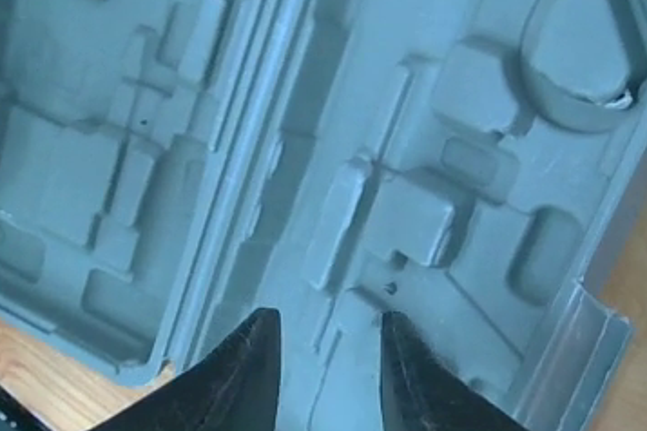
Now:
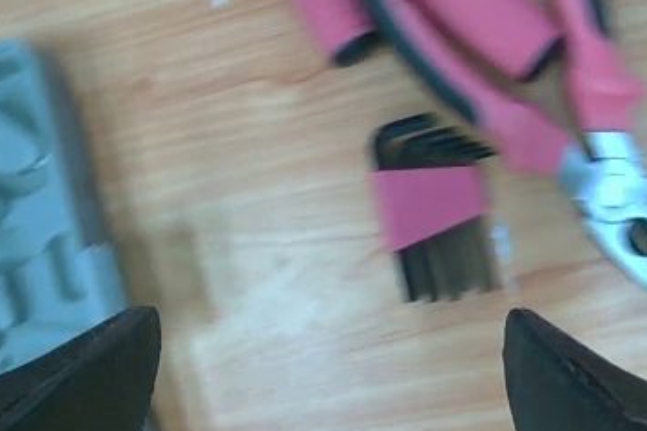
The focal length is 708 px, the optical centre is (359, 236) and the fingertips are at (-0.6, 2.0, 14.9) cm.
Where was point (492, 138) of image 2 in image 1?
out of view
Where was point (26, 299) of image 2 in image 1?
[463, 243]
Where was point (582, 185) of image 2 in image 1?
out of view
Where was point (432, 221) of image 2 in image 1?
out of view
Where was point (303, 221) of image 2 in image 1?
out of view
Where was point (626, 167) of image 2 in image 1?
out of view
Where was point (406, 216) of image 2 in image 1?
out of view
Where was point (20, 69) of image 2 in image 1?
out of view
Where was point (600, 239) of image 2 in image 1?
out of view
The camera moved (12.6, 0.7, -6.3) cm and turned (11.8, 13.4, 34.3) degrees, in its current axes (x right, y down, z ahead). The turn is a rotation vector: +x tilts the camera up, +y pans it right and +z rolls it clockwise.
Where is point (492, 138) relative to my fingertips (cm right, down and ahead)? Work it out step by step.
Same point in image 1: out of view, so can't triangulate
Depth by eye ≈ 22.1 cm
Right of the camera = (x - centre x) * depth / focal length = (492 - 359) * 22.1 / 708 = 4.2 cm
Down from the camera = (y - centre y) * depth / focal length = (138 - 236) * 22.1 / 708 = -3.1 cm
From the fingertips = (right, down, depth) - fingertips = (4.2, -3.1, 22.1) - (-0.6, 2.0, 14.9) = (4.8, -5.1, 7.2) cm
Would the fingertips close on that exact spot? no
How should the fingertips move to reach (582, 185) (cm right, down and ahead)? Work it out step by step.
Same point in image 1: out of view, so can't triangulate
Depth by eye ≈ 21.6 cm
Right of the camera = (x - centre x) * depth / focal length = (582 - 359) * 21.6 / 708 = 6.8 cm
Down from the camera = (y - centre y) * depth / focal length = (185 - 236) * 21.6 / 708 = -1.6 cm
From the fingertips = (right, down, depth) - fingertips = (6.8, -1.6, 21.6) - (-0.6, 2.0, 14.9) = (7.4, -3.6, 6.7) cm
Would the fingertips close on that exact spot? no
